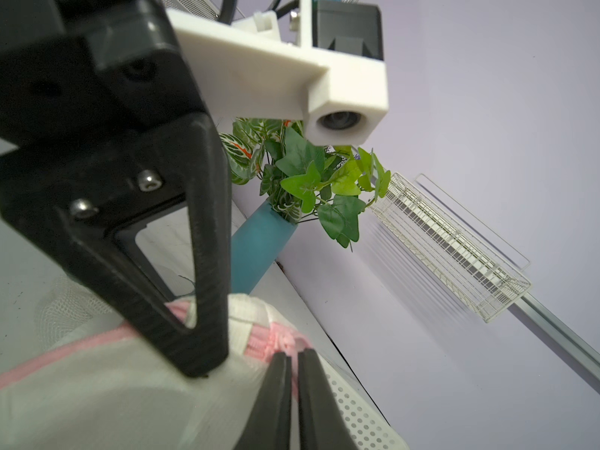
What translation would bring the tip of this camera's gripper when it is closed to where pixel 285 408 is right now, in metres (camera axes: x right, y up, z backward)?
(-0.002, 0.002, 0.026)

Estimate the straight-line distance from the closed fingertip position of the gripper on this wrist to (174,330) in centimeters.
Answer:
4.5

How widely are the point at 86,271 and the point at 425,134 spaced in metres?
0.682

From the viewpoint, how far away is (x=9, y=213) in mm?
69

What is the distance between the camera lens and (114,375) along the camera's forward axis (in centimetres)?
7.8

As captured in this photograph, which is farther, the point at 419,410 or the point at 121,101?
the point at 419,410

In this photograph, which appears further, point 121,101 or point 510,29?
point 510,29

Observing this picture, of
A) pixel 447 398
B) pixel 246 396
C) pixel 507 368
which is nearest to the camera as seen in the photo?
pixel 246 396

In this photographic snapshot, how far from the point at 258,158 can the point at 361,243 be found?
1.309 feet

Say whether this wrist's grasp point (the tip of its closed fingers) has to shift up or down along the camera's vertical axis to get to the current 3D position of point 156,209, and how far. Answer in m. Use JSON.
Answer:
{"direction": "up", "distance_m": 0.055}

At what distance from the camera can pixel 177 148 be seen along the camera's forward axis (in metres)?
0.078

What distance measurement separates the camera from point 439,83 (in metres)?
0.607

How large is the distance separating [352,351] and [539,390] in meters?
0.347

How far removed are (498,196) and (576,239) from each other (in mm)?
134

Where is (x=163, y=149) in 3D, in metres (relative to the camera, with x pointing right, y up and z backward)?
(-0.043, 0.022, -0.077)

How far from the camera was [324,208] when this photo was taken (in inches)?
12.85

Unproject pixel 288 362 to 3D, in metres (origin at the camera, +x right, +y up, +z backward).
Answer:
(-0.004, -0.044, -0.088)

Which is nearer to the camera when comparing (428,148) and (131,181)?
(131,181)

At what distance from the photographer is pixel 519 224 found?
1.658 feet

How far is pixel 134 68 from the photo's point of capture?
2.32 inches

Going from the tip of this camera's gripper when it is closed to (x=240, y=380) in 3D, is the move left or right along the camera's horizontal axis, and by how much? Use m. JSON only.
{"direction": "left", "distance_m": 0.019}

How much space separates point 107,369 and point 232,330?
1.51 inches

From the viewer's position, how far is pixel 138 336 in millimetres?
84

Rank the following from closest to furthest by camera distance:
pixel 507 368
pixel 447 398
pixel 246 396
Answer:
pixel 246 396 < pixel 507 368 < pixel 447 398

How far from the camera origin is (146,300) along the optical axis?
0.081 metres

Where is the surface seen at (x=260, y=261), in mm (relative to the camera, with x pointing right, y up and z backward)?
(-71, -59, -443)

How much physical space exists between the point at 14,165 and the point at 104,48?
0.047m
